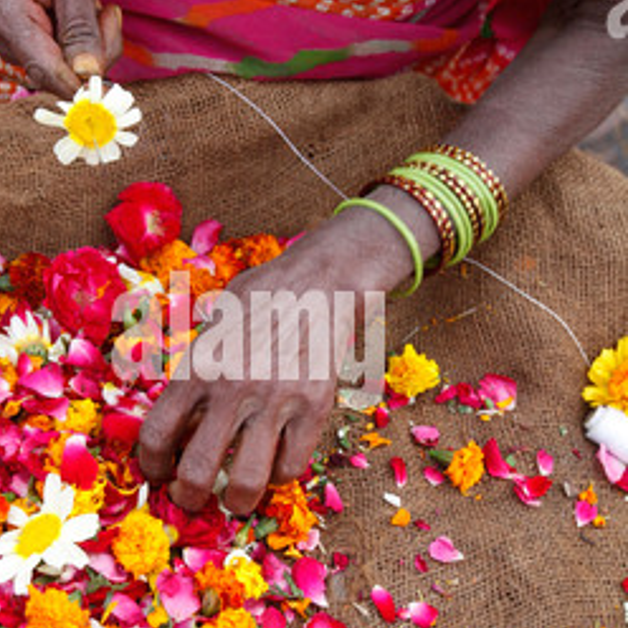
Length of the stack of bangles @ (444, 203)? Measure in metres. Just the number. 0.086
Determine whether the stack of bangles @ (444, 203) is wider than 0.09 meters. no
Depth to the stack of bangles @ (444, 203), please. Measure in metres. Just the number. 0.759
